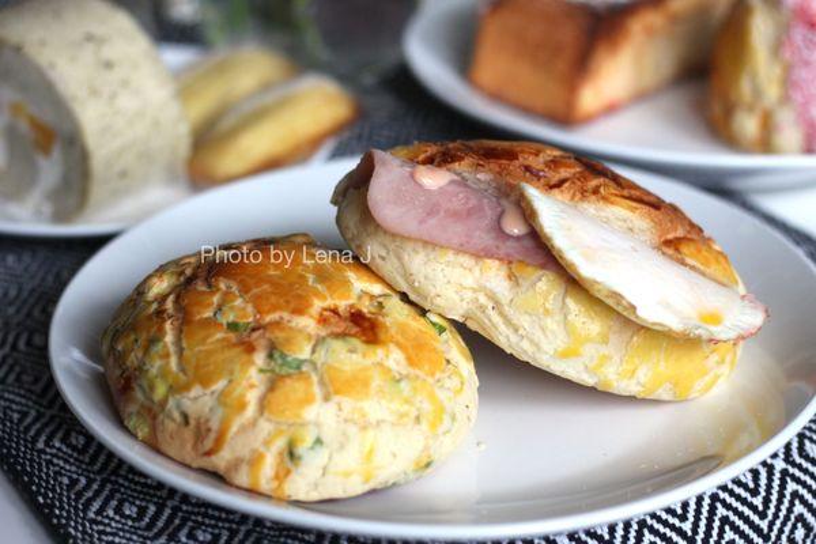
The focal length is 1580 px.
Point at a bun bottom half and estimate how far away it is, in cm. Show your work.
Pixel: (539, 313)
Endpoints: (337, 226), (713, 386)
Apparent size = √((713 − 337)² + (386 − 226)²) = 409 px
Actual size ≈ 9.9 cm
Depth = focal length × actual size ÷ apparent size = 1580 × 9.9 ÷ 409 = 38.2 cm
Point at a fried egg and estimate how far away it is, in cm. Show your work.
Pixel: (641, 276)
Endpoints: (524, 206), (752, 333)
Apparent size = √((752 − 524)² + (333 − 206)²) = 261 px
Actual size ≈ 6.2 cm
Depth = focal length × actual size ÷ apparent size = 1580 × 6.2 ÷ 261 = 37.5 cm
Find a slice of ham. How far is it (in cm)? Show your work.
Pixel: (445, 215)
Endpoints: (358, 177), (559, 267)
Apparent size = √((559 − 358)² + (267 − 177)²) = 220 px
Actual size ≈ 5.3 cm
Depth = focal length × actual size ÷ apparent size = 1580 × 5.3 ÷ 220 = 38.1 cm
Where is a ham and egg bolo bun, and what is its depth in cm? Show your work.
Pixel: (554, 264)
Endpoints: (346, 178), (741, 337)
Apparent size = √((741 − 346)² + (337 − 178)²) = 426 px
Actual size ≈ 10.4 cm
Depth = focal length × actual size ÷ apparent size = 1580 × 10.4 ÷ 426 = 38.6 cm
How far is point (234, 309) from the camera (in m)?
0.373
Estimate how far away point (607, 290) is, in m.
0.367
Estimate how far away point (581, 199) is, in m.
0.400
